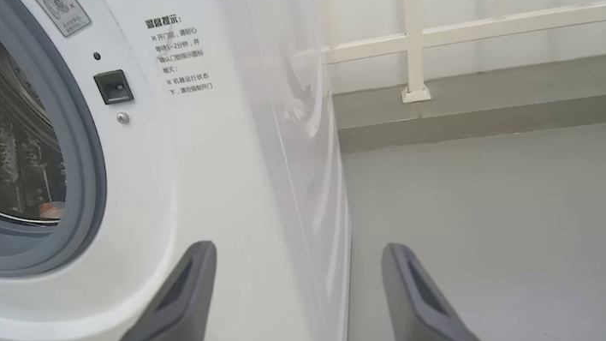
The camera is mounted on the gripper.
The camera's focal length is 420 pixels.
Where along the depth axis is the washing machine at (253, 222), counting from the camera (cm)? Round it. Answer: ~32cm.
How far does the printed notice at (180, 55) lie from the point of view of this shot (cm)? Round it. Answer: ~26cm.
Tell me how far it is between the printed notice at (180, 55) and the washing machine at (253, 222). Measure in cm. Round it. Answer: ~13cm.
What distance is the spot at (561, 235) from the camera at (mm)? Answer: ~729mm.
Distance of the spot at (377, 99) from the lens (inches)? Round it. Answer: ~49in.
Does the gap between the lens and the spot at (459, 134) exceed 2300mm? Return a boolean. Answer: False
